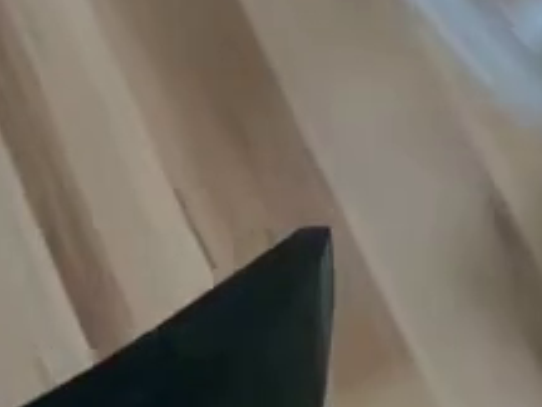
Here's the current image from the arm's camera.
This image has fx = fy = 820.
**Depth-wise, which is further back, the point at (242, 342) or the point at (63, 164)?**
point at (63, 164)

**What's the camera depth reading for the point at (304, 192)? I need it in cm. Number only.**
24.7

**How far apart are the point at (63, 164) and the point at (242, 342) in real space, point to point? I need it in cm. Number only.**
20.7

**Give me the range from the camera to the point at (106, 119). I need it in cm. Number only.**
26.8

